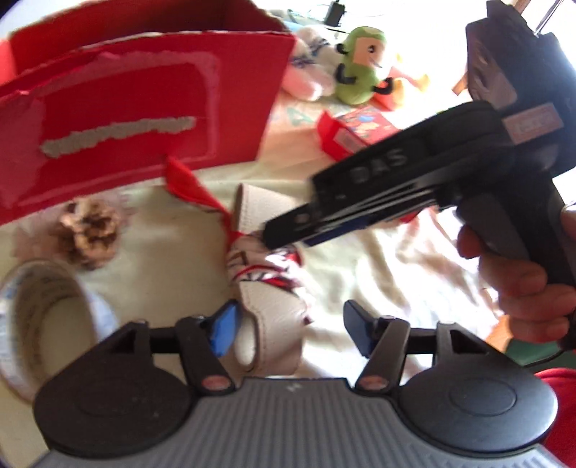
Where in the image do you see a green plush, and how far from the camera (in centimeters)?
(360, 68), 30.5 centimeters

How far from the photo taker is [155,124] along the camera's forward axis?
0.517 ft

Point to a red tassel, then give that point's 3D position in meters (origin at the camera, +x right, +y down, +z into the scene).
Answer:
(187, 184), at (-0.085, -0.043, 0.192)

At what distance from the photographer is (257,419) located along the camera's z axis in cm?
4.7

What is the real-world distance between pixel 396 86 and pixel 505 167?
326mm

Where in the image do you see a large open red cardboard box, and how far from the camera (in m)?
(119, 119), 0.137 m

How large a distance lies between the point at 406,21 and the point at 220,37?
94.8cm

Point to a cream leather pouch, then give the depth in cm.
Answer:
[274,313], 14.4 cm

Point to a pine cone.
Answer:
(90,234)

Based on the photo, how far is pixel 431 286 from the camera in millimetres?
245

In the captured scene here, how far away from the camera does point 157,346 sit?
79 mm

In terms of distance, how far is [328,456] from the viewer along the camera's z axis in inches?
1.48

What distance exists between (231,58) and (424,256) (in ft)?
0.825

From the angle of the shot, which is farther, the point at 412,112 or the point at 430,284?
the point at 412,112

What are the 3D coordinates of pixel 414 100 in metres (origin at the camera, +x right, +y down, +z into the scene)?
(0.192, -0.230, 0.369)

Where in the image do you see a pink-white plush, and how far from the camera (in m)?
(310, 68), 0.306 m

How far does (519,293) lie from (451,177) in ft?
0.227

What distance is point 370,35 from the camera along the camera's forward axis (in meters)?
0.283

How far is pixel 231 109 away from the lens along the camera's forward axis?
0.181 m

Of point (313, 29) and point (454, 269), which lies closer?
point (454, 269)

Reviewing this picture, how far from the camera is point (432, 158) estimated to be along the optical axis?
0.266 ft

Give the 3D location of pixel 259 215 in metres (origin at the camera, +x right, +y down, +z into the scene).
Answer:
(-0.025, -0.016, 0.178)

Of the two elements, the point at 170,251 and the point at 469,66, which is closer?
the point at 469,66
